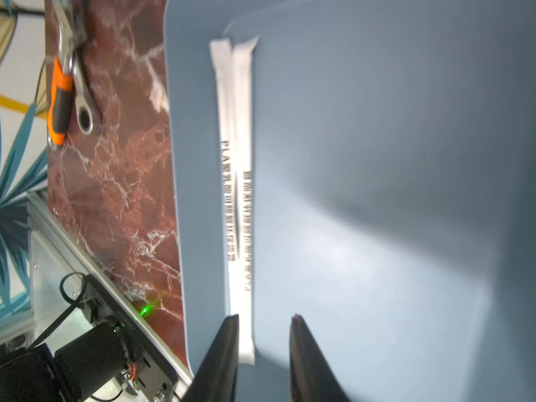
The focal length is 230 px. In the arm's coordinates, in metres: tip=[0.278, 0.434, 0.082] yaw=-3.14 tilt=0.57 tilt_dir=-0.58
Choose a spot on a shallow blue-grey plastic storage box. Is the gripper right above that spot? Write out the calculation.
Shallow blue-grey plastic storage box: at (422, 104)
Where the gripper would land: (312, 262)
Offset right in the picture ≈ 0.053 m
Offset up in the picture ≈ 0.091 m
Picture right, in the arm's axes = (cos(yaw), sin(yaw)) = (cos(-3.14), sin(-3.14)) = (-1.000, -0.002)
Picture up, in the arm's axes = (-sin(yaw), cos(yaw)) = (0.002, -1.000)
Move = offset right × picture right + offset up × picture up = 0.053 × (-1.000, -0.002) + 0.091 × (0.002, -1.000) = (-0.053, -0.091) m
Goal = tip + move = (0.278, 0.434) + (-0.053, -0.091) = (0.225, 0.343) m
Length of the move = √((-0.053)² + (-0.091)²) = 0.105 m
Lined up (within 0.02 m)? 0.105 ≥ 0.02, so no
